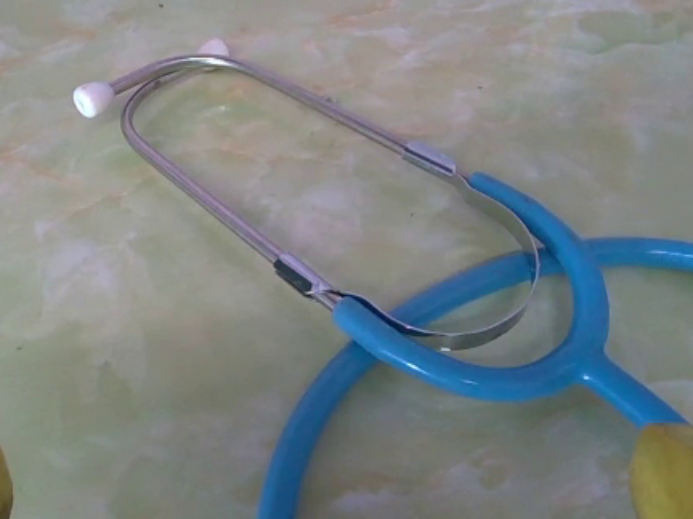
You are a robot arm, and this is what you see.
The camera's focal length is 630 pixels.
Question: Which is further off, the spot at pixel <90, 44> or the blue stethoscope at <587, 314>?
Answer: Between the spot at pixel <90, 44> and the blue stethoscope at <587, 314>, the one lying at greater depth is the spot at pixel <90, 44>.

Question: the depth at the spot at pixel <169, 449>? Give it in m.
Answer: In camera coordinates, the spot at pixel <169, 449> has a depth of 0.159 meters.

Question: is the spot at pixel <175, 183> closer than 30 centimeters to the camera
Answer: yes

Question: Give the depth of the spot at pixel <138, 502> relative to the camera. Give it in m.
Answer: The range from the camera to the spot at pixel <138, 502> is 0.151 meters.

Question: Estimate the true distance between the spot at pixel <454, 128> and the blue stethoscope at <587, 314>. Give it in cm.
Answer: The distance from the spot at pixel <454, 128> to the blue stethoscope at <587, 314> is 9.0 centimeters.

